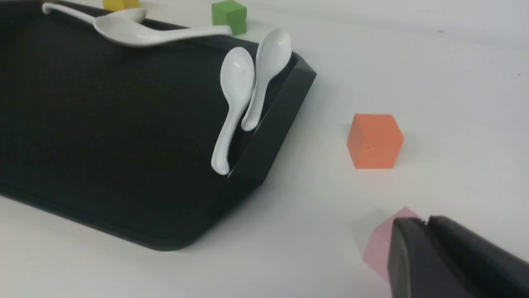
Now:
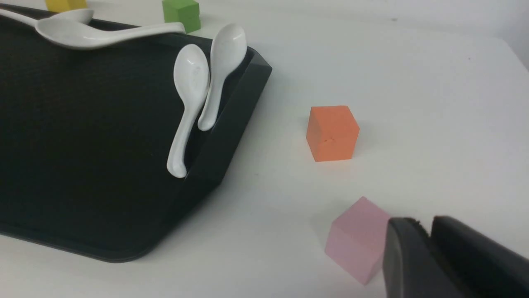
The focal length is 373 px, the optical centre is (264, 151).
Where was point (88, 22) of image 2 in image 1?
[141, 21]
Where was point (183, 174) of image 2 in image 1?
[226, 172]
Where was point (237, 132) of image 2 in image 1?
[280, 134]
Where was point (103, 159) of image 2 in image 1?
[151, 153]
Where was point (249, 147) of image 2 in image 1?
[290, 150]
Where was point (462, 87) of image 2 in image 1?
[511, 103]
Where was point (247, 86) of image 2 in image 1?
[291, 90]
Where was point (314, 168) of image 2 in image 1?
[355, 175]
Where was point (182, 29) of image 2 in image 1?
[230, 32]
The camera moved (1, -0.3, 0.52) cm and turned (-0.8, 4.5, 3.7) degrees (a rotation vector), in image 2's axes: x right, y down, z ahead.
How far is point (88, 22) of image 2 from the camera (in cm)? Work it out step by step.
Match in image 1: (141, 21)
Lens distortion: small
With the camera's turn undone = (141, 21) rotated by (0.8, -4.5, -3.7) degrees = (98, 21)
Disparity in x = 98 - 88 = 10 px
Pixels from centre = 98 - 264 = -166 px
Depth = (focal length * move right - pixels from centre * move ahead) / disparity = (373 * 1 - (-166) * 0.52) / 10 = (373 - (-86.32)) / 10 = 459.32 / 10 = 45.9 cm
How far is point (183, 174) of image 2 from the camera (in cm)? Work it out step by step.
Match in image 1: (226, 172)
Lens distortion: small
With the camera's turn undone = (226, 172) rotated by (0.8, -4.5, -3.7) degrees = (197, 170)
Disparity in x = 197 - 183 = 14 px
Pixels from centre = 197 - 264 = -67 px
Depth = (focal length * move right - pixels from centre * move ahead) / disparity = (373 * 1 - (-67) * 0.52) / 14 = (373 - (-34.84)) / 14 = 407.84 / 14 = 29.1 cm
